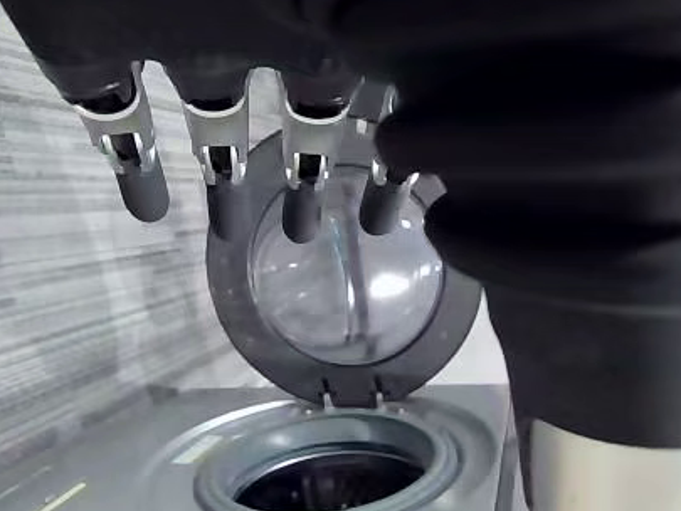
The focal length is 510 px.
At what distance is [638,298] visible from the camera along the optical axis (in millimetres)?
63

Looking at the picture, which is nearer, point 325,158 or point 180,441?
point 325,158

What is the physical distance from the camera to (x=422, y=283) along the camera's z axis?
0.755 metres

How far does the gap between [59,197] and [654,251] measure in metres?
0.920

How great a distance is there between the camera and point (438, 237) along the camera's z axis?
83 millimetres

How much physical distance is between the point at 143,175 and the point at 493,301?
0.419ft

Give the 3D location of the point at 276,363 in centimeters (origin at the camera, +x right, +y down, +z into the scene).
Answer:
(-11.1, 18.8, 85.8)

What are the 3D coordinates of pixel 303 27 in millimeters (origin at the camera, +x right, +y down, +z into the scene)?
(-5, -27, 64)

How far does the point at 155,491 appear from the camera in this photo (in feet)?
2.060

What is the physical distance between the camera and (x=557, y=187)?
0.218 feet

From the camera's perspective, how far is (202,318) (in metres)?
1.077

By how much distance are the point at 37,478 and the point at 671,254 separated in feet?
2.833

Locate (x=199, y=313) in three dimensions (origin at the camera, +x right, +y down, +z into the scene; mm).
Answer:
(-303, 125, 1069)

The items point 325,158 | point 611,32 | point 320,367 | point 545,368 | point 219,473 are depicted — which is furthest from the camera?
point 320,367

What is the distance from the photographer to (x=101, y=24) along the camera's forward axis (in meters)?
0.073

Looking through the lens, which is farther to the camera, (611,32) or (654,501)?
(654,501)

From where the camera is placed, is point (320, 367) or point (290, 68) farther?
point (320, 367)

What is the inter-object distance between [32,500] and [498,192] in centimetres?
79.2

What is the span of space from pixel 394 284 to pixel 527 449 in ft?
2.220

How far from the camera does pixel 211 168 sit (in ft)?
0.548

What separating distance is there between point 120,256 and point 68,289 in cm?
12.4

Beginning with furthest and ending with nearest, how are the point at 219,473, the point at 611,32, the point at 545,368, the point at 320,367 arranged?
the point at 320,367 → the point at 219,473 → the point at 545,368 → the point at 611,32

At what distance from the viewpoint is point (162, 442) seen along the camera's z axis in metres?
0.776
